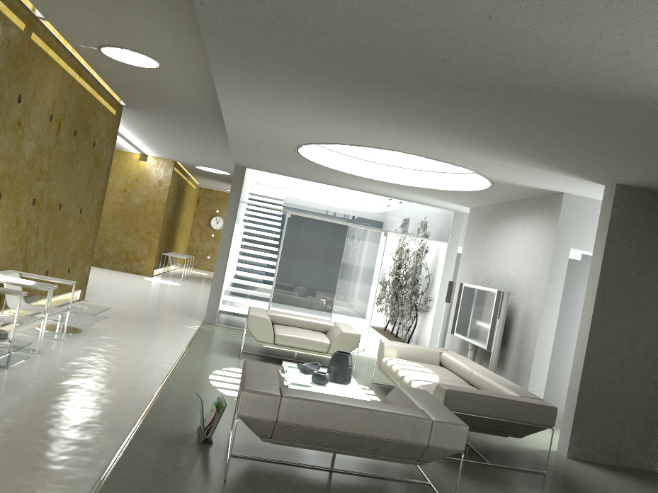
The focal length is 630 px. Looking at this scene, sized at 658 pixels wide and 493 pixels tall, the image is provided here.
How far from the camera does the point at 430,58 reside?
3606 mm

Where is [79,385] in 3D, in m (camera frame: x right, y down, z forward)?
(-2.11, 1.18, 5.35)

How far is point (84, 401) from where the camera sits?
16.1 ft

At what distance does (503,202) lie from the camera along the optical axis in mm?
8858

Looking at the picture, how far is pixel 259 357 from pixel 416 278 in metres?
5.25

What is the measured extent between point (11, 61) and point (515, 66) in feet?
16.0

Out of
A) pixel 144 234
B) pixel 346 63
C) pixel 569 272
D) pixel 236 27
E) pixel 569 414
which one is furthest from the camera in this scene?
pixel 144 234

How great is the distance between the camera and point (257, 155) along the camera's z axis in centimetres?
896

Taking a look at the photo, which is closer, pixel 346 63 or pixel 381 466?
pixel 346 63

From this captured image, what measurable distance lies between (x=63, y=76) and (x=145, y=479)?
5541 millimetres

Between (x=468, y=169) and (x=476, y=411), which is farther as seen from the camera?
(x=468, y=169)

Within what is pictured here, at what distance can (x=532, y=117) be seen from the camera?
4.40 m

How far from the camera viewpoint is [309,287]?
10.8 metres

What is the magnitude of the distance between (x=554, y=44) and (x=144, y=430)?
365cm

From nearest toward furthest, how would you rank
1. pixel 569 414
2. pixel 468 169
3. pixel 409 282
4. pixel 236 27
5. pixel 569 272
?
1. pixel 236 27
2. pixel 569 414
3. pixel 468 169
4. pixel 569 272
5. pixel 409 282

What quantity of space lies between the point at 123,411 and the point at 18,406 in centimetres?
74

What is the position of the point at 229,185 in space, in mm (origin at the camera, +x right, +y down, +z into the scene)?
(-3562, -2162, 22445)

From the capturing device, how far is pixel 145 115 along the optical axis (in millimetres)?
10988

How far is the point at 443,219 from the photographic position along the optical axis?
1106 cm

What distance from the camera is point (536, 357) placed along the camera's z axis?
7101 mm

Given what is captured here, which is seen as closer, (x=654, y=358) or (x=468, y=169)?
(x=654, y=358)

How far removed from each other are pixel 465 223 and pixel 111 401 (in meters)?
7.54

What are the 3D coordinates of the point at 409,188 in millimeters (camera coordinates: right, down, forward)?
(1188, -867, 9298)
